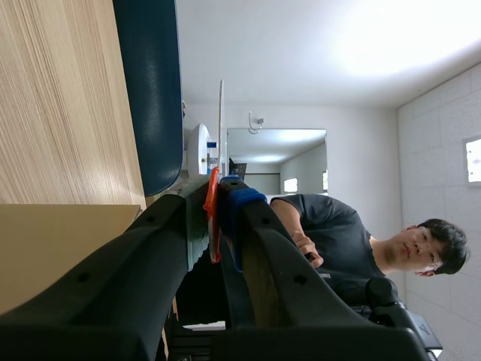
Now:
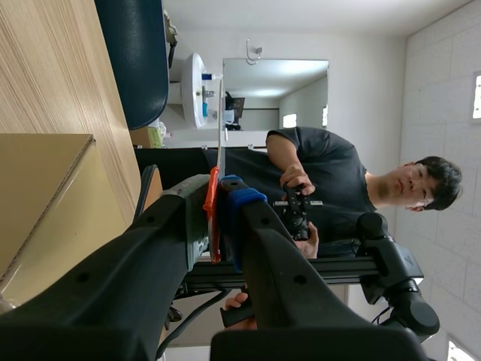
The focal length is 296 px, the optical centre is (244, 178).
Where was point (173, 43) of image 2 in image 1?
[183, 115]
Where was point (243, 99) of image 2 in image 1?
[245, 165]
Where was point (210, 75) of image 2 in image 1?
[214, 143]
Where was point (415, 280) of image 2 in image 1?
[433, 352]
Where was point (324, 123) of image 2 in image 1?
[324, 187]
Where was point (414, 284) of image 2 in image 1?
[433, 357]
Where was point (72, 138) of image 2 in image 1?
[124, 210]
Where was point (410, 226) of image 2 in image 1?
[421, 292]
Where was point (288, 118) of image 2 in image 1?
[289, 182]
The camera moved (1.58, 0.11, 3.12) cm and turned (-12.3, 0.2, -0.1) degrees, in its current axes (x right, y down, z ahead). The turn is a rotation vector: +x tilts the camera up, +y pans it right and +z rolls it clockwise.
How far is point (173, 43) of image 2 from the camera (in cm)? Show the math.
Match in image 1: (183, 115)
Lens distortion: small
Without the rotation = (183, 115) rotated by (12.3, -0.2, 0.1) degrees = (178, 44)
Shift in x = 178 - 173 = 5 px, too small to triangulate
Depth: about 228.6 cm
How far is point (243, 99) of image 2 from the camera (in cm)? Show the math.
Match in image 1: (245, 165)
Lens distortion: small
Without the rotation = (245, 165) rotated by (12.3, -0.2, 0.1) degrees = (244, 100)
Shift in x = 244 - 243 = 1 px, too small to triangulate
Depth: about 316.8 cm
